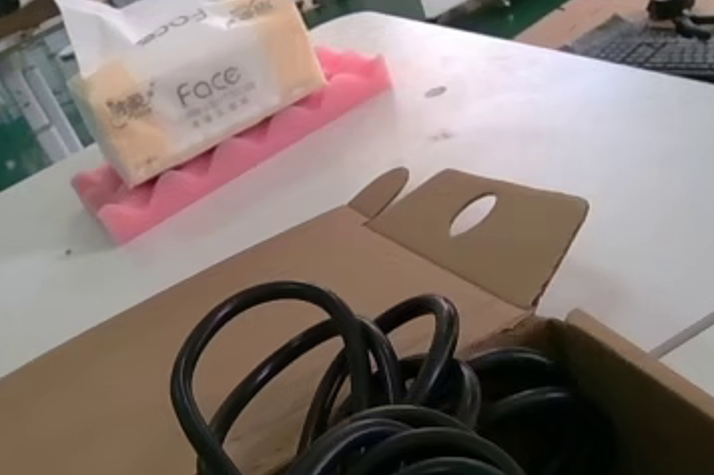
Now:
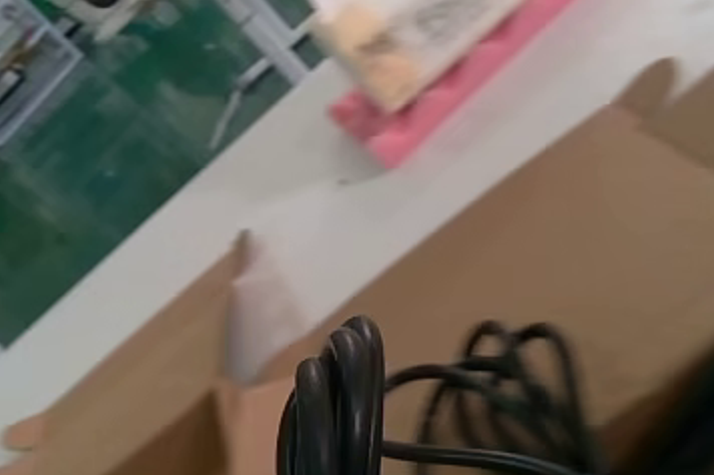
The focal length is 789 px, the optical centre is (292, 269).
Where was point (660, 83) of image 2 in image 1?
[392, 188]
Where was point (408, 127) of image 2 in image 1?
[148, 204]
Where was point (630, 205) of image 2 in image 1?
[338, 283]
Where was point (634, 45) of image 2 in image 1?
[378, 160]
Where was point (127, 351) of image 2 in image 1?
out of view
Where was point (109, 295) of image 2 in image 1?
out of view
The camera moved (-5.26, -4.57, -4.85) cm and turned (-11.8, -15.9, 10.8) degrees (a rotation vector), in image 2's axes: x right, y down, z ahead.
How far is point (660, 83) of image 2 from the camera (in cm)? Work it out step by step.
Same point in image 1: (392, 188)
Lens distortion: small
With the camera's turn undone = (392, 188) rotated by (11.8, 15.9, -10.8) degrees = (603, -38)
Shift in y = -38 - 83 = -121 px
Pixels from centre = -38 - 269 = -307 px
Depth = (focal length · move down - pixels from centre · move ahead) / shift = (789 · (-4.57) - (-307) · (-4.85)) / (-121) = (-3605.73 - 1488.95) / (-121) = -5094.68 / (-121) = 42.1 cm
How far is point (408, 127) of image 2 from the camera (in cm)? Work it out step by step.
Same point in image 1: (148, 204)
Lens distortion: small
With the camera's turn undone = (148, 204) rotated by (11.8, 15.9, -10.8) degrees = (341, 46)
Shift in y = 46 - 127 = -81 px
Pixels from centre = 46 - 269 = -223 px
Depth = (focal length · move down - pixels from centre · move ahead) / shift = (789 · (-4.57) - (-223) · (-4.85)) / (-81) = (-3605.73 - 1081.55) / (-81) = -4687.28 / (-81) = 57.9 cm
